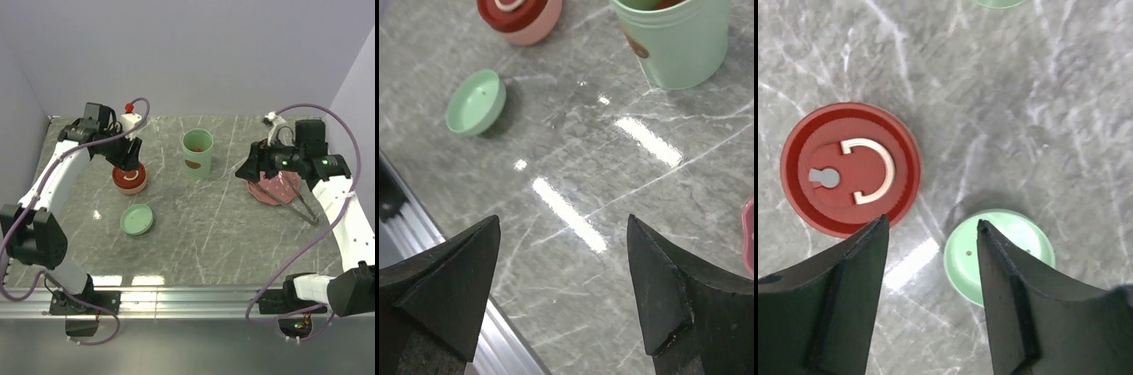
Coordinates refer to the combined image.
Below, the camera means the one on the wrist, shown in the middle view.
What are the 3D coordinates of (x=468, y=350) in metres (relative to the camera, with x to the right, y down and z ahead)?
(-0.035, 0.058, 0.109)

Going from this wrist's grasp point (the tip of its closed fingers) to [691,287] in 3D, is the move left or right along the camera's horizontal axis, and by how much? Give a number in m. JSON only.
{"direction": "right", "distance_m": 0.032}

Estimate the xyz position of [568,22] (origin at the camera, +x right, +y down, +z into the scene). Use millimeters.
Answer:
(4, -249, 458)

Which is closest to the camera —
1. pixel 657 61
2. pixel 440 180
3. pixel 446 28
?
pixel 657 61

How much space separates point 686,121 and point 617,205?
0.134 m

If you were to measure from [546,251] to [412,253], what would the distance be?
0.875 ft

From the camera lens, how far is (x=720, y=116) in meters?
0.356

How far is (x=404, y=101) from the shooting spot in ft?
1.966

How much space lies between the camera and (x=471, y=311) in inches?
4.40

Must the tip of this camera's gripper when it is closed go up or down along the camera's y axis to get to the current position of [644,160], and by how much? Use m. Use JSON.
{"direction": "up", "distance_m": 0.052}

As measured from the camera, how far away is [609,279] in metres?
0.392

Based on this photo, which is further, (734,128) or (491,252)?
(734,128)

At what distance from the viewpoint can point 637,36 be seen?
0.288m

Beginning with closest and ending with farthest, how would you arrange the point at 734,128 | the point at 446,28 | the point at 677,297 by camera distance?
1. the point at 677,297
2. the point at 734,128
3. the point at 446,28

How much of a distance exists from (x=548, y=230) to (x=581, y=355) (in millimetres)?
167

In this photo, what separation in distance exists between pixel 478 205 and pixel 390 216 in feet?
0.668

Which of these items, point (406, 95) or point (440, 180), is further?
point (406, 95)

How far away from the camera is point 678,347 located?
78 mm

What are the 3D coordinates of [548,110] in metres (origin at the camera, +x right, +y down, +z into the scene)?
(-0.027, -0.115, 0.457)

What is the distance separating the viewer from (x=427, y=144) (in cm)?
55.9

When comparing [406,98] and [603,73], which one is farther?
[406,98]

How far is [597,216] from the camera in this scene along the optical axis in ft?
1.337

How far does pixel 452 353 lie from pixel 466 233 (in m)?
0.041

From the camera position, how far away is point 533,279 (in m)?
0.438

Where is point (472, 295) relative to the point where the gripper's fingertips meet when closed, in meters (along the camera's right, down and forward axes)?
(-0.032, 0.022, -0.036)

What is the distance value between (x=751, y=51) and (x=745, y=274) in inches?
10.05

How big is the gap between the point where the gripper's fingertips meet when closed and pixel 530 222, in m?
0.307
